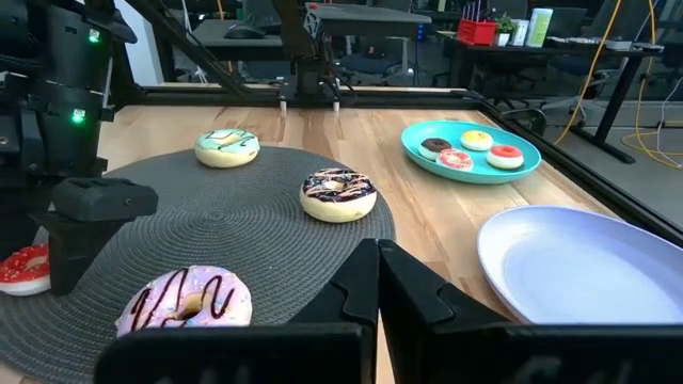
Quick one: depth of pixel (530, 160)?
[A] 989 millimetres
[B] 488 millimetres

B

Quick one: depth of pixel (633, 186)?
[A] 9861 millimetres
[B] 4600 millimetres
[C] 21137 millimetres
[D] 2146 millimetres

D

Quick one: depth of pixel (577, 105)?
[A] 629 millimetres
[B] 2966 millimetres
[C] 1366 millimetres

B

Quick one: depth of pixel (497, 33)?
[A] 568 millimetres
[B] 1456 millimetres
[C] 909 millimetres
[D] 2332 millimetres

D

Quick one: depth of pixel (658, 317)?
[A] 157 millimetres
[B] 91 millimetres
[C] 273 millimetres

C

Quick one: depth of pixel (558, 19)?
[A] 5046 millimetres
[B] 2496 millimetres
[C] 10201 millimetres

B

